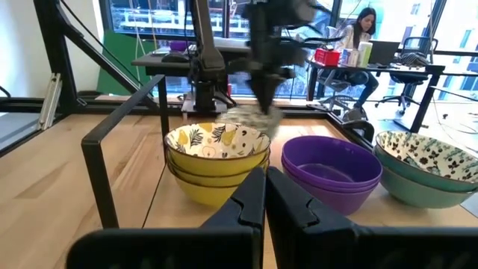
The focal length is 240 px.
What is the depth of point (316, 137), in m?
0.348
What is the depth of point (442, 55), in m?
3.144
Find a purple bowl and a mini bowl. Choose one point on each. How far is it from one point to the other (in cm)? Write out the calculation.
Purple bowl: pixel (327, 161), depth ≈ 34.9 cm
Mini bowl: pixel (419, 195), depth ≈ 27.7 cm
Gap across the image ≈ 8.8 cm
Depth gap = 34.9 - 27.7 = 7.2 cm
Distance = √(gap across the image² + depth gap²) = √(8.8² + 7.2²) = 11.4 cm
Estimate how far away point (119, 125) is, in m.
0.598
